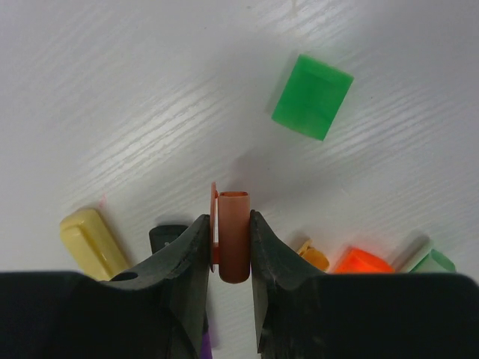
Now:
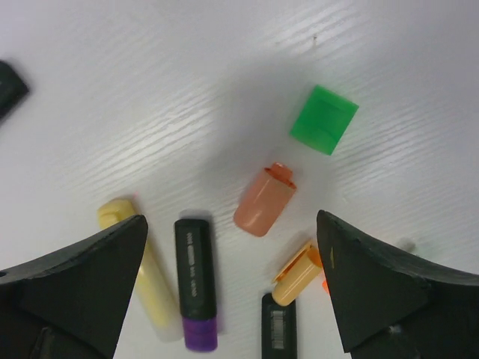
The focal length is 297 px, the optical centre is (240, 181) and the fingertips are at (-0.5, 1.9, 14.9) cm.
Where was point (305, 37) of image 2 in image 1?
out of view
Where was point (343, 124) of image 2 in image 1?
[337, 101]
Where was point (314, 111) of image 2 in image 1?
[300, 88]
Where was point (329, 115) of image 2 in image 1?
[319, 91]
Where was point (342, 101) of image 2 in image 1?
[333, 72]
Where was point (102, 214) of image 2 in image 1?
[65, 227]
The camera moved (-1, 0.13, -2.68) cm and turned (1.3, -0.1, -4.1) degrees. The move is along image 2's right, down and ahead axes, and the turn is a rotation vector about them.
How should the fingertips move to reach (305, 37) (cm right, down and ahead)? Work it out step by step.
Match in image 1: out of view, so can't triangulate
Depth ≈ 15.5 cm
Right of the camera = (x − centre x) × depth / focal length = (305 − 240) × 15.5 / 297 = 3.4 cm
Down from the camera = (y − centre y) × depth / focal length = (37 − 181) × 15.5 / 297 = -7.5 cm
Offset = (right, down, depth) − fingertips = (3.4, -7.5, 15.5) − (-0.5, 1.9, 14.9) = (3.9, -9.4, 0.6) cm
Between the fingers? no
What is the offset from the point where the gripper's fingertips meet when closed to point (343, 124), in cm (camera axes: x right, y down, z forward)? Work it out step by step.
Match in image 1: (337, 101)
Lens distortion: small
With the camera's turn undone = (337, 101) rotated by (-1.3, 0.1, 4.1) degrees = (342, 115)
Parallax in y = 115 − 124 = -9 px, too small to triangulate
Depth ≈ 15.6 cm
Right of the camera = (x − centre x) × depth / focal length = (343 − 240) × 15.6 / 297 = 5.4 cm
Down from the camera = (y − centre y) × depth / focal length = (124 − 181) × 15.6 / 297 = -3.0 cm
Offset = (right, down, depth) − fingertips = (5.4, -3.0, 15.6) − (-0.5, 1.9, 14.9) = (5.9, -4.9, 0.7) cm
Between the fingers? no
